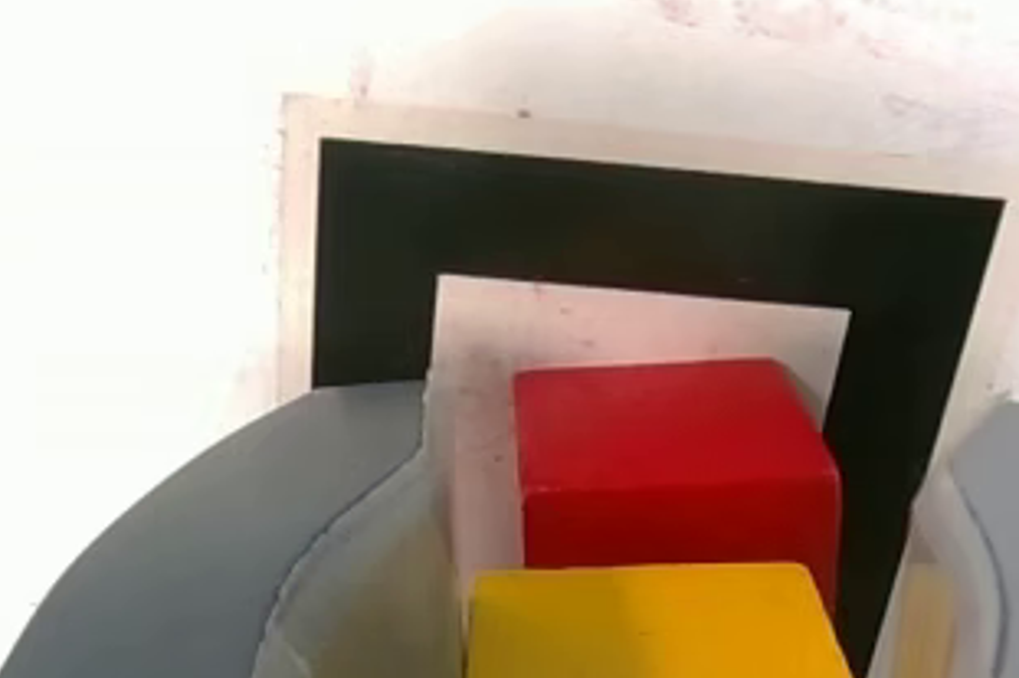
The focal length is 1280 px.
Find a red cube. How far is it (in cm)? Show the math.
Location: (656, 463)
Edge pixels: (522, 484), (837, 484)
Apparent span = 837 - 522 = 315 px
Real span ≈ 3.9 cm
Distance = focal length * real span / apparent span = 1280 * 3.9 / 315 = 15.8 cm
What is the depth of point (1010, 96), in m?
0.173
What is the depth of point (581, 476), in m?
0.162
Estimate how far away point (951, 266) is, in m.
0.184
